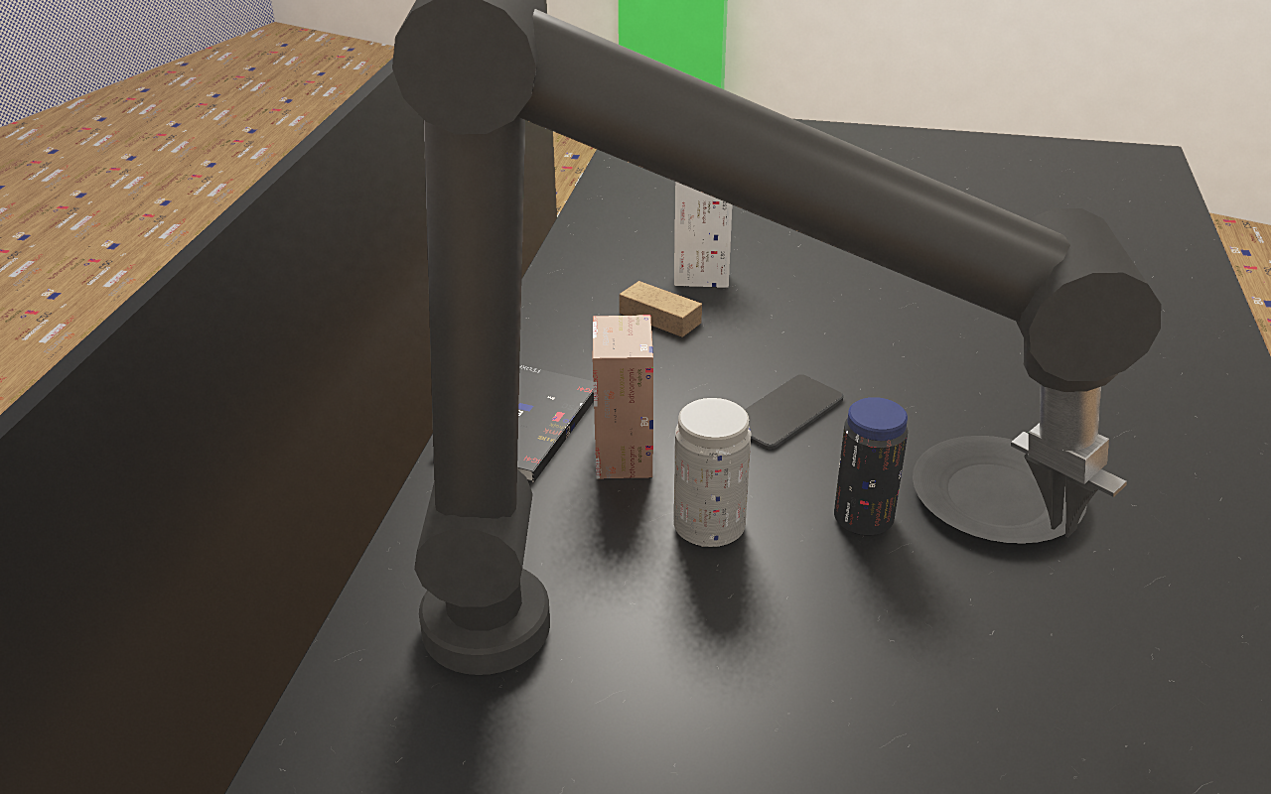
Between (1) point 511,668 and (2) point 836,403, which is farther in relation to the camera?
(2) point 836,403

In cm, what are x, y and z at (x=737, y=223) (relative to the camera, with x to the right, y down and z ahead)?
(16.4, -27.9, 190.4)

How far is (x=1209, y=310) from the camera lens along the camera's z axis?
1.675 m

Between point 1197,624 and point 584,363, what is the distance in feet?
2.587

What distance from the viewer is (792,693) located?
3.640ft

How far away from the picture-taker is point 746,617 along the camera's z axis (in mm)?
1190

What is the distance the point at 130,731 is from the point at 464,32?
2.480 ft

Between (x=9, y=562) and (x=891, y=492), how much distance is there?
83.1 centimetres

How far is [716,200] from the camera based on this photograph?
1.656 m

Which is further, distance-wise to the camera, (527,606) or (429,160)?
(527,606)

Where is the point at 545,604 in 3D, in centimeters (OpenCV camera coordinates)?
(-8.8, 20.4, 115.9)

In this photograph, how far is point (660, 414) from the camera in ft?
4.844

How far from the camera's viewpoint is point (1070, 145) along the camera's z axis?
7.066 feet

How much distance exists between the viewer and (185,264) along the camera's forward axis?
1.134 m

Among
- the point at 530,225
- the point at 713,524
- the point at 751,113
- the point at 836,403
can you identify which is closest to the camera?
the point at 751,113

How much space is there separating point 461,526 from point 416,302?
2.537 ft

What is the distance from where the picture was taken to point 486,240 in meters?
0.892
